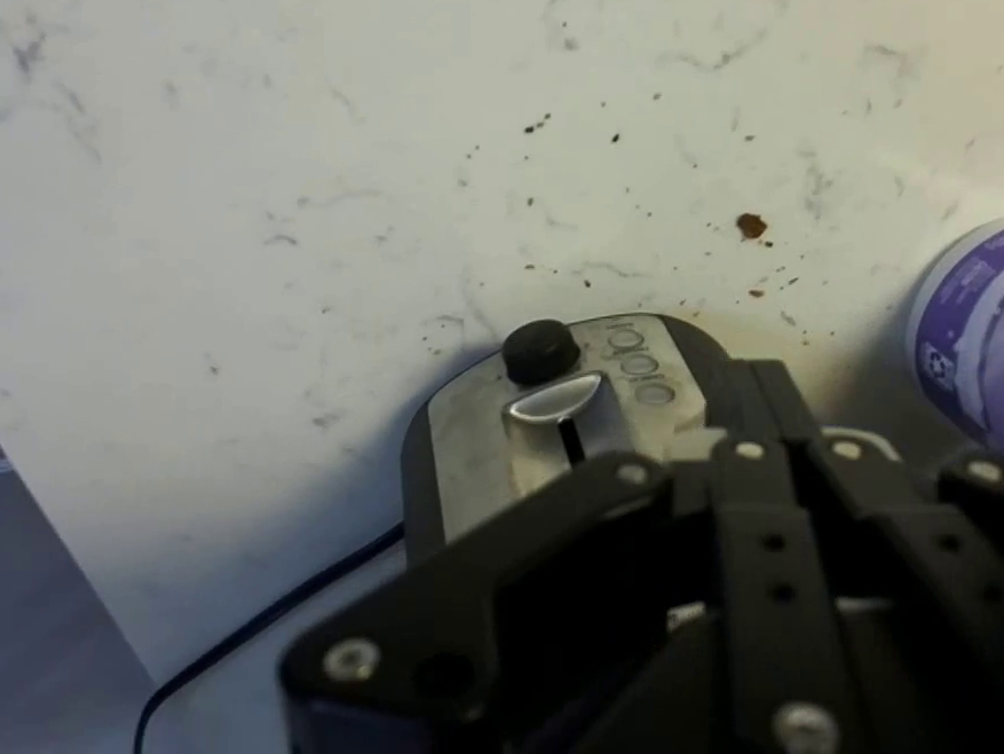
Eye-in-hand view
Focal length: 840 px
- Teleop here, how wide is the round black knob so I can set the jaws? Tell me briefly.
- Somewhere near 2.7 cm.
